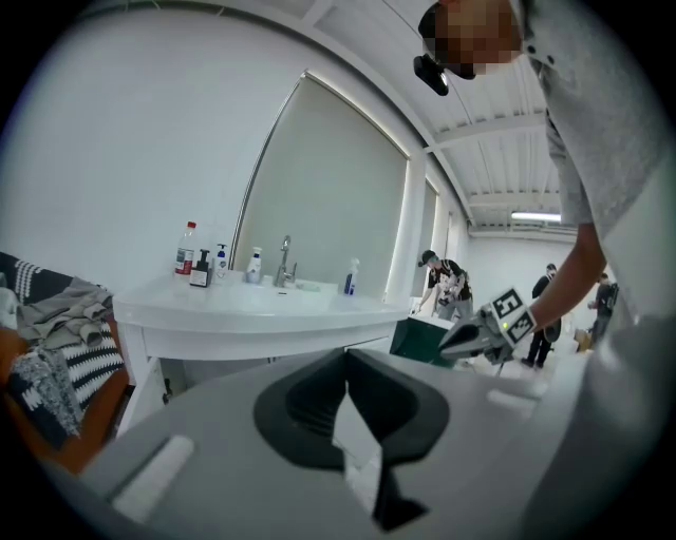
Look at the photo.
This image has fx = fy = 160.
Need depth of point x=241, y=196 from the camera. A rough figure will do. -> 657 mm.
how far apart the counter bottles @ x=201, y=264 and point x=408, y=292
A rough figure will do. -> 1784 mm.
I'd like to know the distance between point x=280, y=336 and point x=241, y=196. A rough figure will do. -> 673 mm.
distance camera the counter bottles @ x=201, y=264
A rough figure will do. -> 483 mm.
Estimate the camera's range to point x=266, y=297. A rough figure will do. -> 563 mm.
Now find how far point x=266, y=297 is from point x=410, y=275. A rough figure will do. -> 1537 mm.
